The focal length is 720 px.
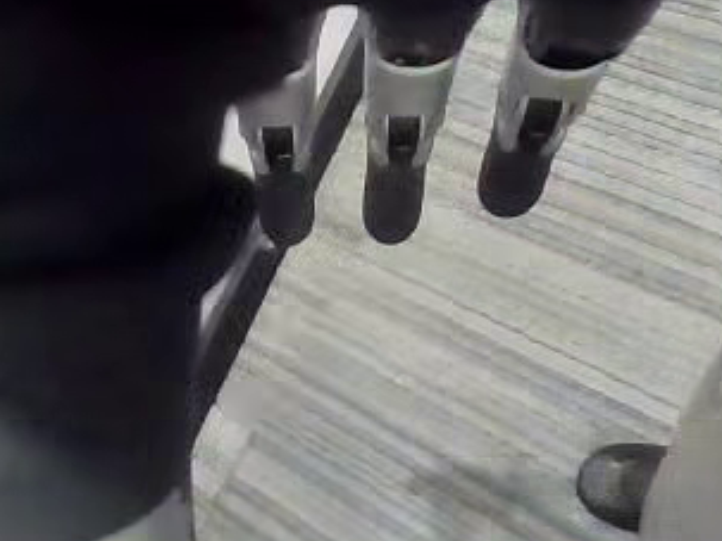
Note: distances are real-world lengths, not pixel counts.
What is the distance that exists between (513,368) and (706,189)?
0.206 m

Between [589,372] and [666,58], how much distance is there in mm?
279

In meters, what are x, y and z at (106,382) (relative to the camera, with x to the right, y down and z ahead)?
(-0.020, 0.009, 0.055)

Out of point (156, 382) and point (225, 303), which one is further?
point (225, 303)

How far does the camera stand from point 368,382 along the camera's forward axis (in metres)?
0.673

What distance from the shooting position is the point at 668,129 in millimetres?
667

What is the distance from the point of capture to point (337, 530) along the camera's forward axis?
0.633 meters

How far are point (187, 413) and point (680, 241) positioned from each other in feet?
2.054

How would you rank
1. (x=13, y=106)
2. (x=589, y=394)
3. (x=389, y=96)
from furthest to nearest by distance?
(x=589, y=394) > (x=389, y=96) > (x=13, y=106)

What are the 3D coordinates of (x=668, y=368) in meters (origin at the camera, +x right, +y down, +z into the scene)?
(0.242, 0.080, 0.598)

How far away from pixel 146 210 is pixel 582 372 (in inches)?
23.81

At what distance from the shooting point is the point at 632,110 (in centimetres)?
68.3

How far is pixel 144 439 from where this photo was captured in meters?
0.060

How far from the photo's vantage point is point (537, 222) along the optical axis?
674 mm

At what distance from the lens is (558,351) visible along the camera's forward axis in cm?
62.9

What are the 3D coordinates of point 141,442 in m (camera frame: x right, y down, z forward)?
(-0.019, 0.015, 0.060)

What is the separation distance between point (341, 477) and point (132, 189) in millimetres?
629

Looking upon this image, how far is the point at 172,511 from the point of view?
0.218ft

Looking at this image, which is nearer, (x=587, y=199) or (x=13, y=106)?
(x=13, y=106)

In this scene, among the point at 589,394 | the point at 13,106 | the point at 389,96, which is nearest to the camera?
the point at 13,106

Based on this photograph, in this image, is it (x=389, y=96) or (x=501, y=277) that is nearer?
(x=389, y=96)

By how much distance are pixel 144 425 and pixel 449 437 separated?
0.595 m

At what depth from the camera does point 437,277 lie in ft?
2.255
